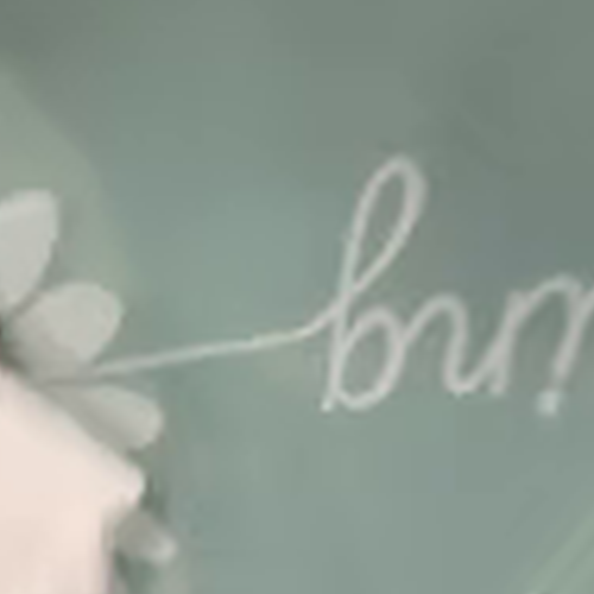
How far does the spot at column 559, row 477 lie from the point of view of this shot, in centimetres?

23 cm

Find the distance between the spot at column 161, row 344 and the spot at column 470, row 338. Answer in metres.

0.06 m

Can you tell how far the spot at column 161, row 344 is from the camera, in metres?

0.26 m

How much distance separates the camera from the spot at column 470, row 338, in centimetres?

23 cm

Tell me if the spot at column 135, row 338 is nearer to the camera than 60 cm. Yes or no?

yes

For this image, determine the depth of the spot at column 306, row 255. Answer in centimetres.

24 cm

